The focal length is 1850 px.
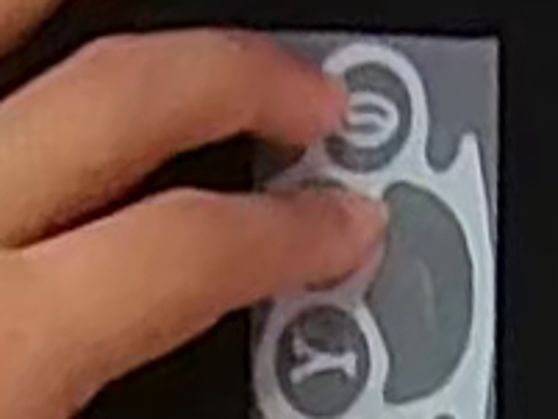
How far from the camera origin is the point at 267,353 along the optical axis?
325 mm

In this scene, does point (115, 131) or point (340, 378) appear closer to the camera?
point (115, 131)

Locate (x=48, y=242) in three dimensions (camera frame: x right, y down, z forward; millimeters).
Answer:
(-34, 5, 273)

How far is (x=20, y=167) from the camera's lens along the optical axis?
280 mm

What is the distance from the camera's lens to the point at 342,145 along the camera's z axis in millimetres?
331

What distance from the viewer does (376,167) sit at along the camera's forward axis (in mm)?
330

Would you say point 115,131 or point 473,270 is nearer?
point 115,131

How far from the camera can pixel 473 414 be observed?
32.6 cm

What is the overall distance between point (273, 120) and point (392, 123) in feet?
0.095

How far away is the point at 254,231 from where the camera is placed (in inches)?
11.57

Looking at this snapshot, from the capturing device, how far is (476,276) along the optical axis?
328mm

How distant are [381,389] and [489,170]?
4.4 cm

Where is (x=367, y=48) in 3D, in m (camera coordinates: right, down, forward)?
(0.016, -0.029, 0.331)

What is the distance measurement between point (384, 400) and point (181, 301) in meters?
0.058

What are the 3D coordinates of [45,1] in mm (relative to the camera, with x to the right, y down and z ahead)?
(-38, -34, 309)

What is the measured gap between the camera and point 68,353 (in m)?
0.270

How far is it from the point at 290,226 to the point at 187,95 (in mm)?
27

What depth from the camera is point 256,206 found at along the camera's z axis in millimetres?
297
